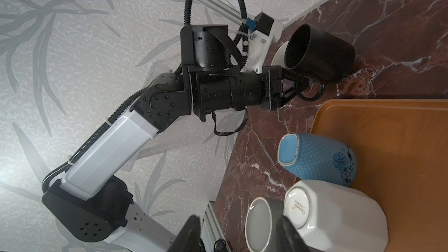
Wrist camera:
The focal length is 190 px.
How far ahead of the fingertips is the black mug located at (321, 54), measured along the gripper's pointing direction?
28.5 cm
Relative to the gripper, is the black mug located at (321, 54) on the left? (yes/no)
no
